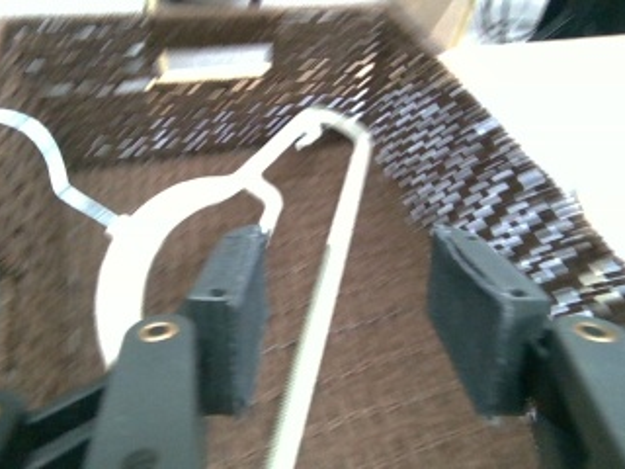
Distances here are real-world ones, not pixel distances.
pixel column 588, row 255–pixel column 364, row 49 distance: 225 mm
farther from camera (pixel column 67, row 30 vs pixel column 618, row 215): Pixel column 618, row 215
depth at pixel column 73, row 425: 62 mm
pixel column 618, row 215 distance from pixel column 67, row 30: 449 mm
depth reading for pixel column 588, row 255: 196 mm
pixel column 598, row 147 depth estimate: 437 mm
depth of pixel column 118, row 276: 197 mm
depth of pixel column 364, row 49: 335 mm
